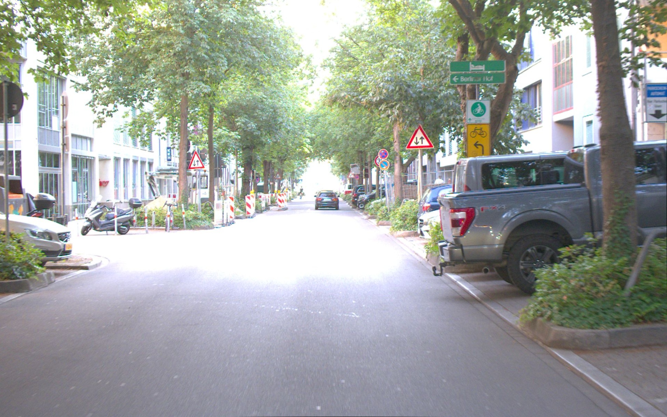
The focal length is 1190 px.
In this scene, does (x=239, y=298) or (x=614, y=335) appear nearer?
(x=614, y=335)

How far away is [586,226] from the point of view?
1590 centimetres

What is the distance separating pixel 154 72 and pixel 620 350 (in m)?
35.9

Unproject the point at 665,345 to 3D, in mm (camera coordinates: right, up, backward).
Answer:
(3021, -1264, -10752)

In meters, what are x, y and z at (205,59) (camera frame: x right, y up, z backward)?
(-4.51, 5.14, -42.64)

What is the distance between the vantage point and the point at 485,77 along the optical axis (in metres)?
21.1

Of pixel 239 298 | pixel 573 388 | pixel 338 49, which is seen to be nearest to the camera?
pixel 573 388

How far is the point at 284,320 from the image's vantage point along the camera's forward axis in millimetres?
13496

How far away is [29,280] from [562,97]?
31.2 meters

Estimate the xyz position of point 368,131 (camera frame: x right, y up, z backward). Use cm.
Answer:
(214, 418, -6857)

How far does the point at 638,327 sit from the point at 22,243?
11.2 meters

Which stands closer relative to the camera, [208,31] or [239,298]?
[239,298]

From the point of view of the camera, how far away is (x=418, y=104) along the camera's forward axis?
37.4m

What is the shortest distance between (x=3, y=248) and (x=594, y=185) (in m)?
8.97

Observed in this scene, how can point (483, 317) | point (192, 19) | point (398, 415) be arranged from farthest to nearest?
point (192, 19)
point (483, 317)
point (398, 415)

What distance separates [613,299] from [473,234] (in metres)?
4.62

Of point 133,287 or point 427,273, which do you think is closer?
point 133,287

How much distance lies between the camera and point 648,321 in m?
11.1

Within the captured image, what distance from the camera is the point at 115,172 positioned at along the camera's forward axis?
210ft

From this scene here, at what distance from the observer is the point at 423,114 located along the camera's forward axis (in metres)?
34.9

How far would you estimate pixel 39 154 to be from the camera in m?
47.0

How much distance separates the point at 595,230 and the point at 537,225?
82 cm

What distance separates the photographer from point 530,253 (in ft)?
52.4
